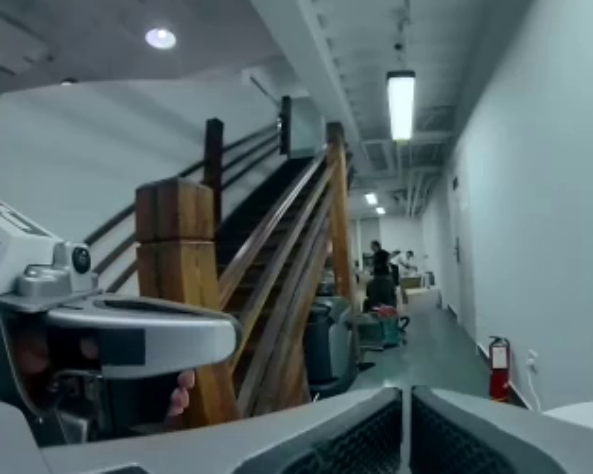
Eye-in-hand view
Q1. What is the distance between the camera and the spot at pixel (x=469, y=203), in millimetres? A rough figure will do.
A1. 2460 mm

Q2. What is the distance between the camera and the spot at pixel (x=265, y=257), in millimetres? A rough figure will do.
A2. 1595 mm

Q3. What is the distance between the camera and the spot at pixel (x=586, y=195), in millimetres? A rough figure will do.
A3. 641 mm

Q4. What is the distance between the camera and the spot at pixel (x=573, y=399), in millimetres? A rough figure will do.
A4. 679 mm

Q5. What is the distance between the camera and the spot at pixel (x=552, y=102), in millimetres? A rough figure will do.
A5. 804 mm

Q6. What is the distance between the camera and the spot at pixel (x=578, y=174), in millimetres? A rough figure will do.
A6. 675 mm

